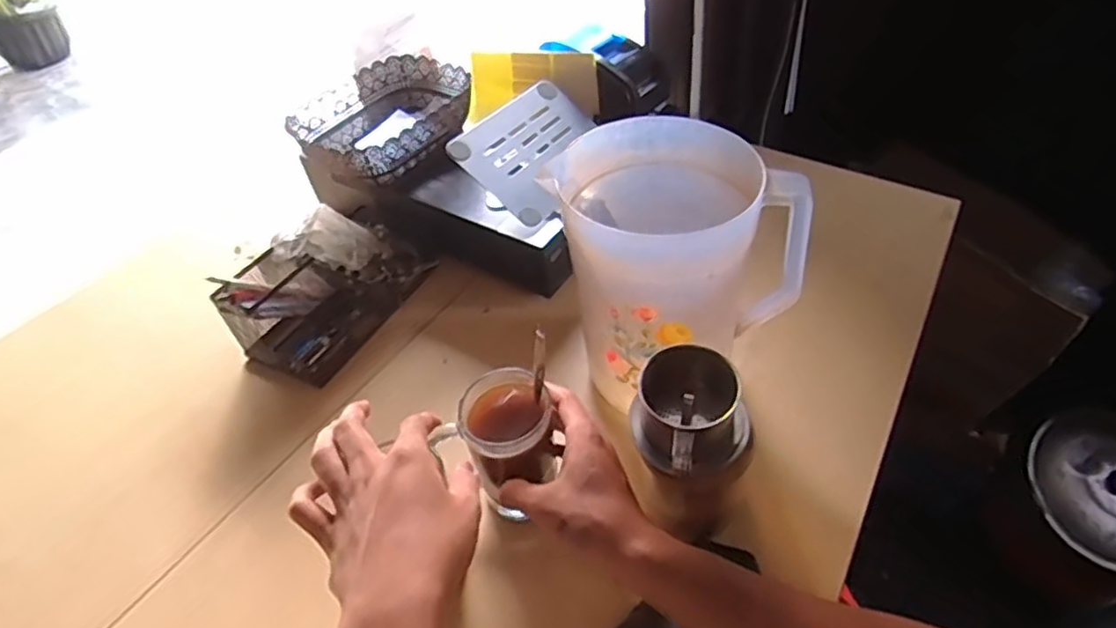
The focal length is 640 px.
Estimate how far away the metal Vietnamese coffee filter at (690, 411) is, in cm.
48.4
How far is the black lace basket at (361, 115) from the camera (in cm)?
78.8
